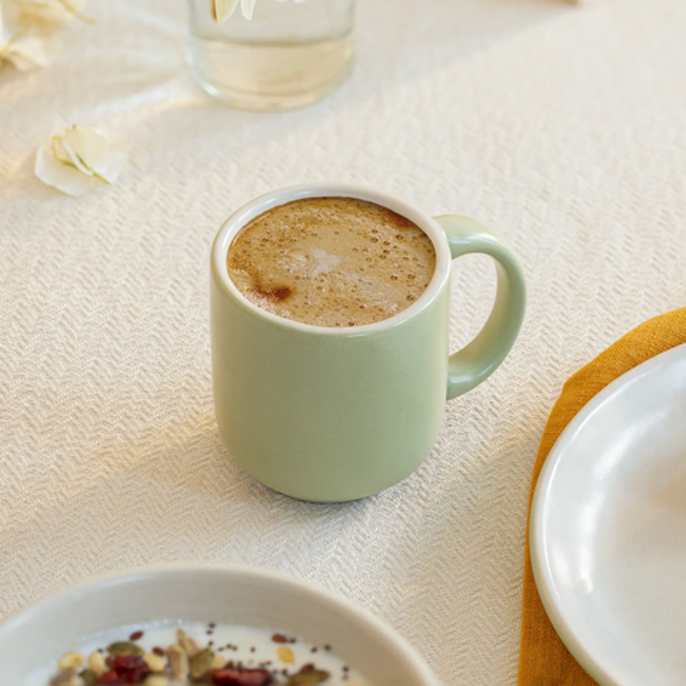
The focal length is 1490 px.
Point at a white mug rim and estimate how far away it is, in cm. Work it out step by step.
Position in the image: (332, 190)
Edge pixels: (215, 239), (449, 259)
Size in the image = sqrt((449 - 215)^2 + (259 - 239)^2) = 235 px
Real size ≈ 8.4 cm
Distance from the camera = focal length * real size / size in the image = 1490 * 8.4 / 235 = 53.3 cm
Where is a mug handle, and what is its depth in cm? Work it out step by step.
Position in the image: (500, 313)
Edge pixels: (483, 380), (485, 227)
Size in the image = sqrt((485 - 483)^2 + (380 - 227)^2) = 153 px
Real size ≈ 5.7 cm
Distance from the camera = focal length * real size / size in the image = 1490 * 5.7 / 153 = 55.5 cm
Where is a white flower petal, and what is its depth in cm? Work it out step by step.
Position in the image: (79, 160)
Edge pixels: (36, 165), (123, 157)
Size in the image = sqrt((123 - 36)^2 + (165 - 157)^2) = 87 px
Real size ≈ 4.1 cm
Distance from the camera = focal length * real size / size in the image = 1490 * 4.1 / 87 = 70.2 cm
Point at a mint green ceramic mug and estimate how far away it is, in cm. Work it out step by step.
Position in the image: (350, 372)
Edge pixels: (225, 440), (519, 266)
Size in the image = sqrt((519 - 225)^2 + (440 - 266)^2) = 342 px
Real size ≈ 11.9 cm
Distance from the camera = focal length * real size / size in the image = 1490 * 11.9 / 342 = 51.8 cm
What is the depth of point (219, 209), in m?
0.695
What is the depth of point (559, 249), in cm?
67.5
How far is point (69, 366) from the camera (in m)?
0.607
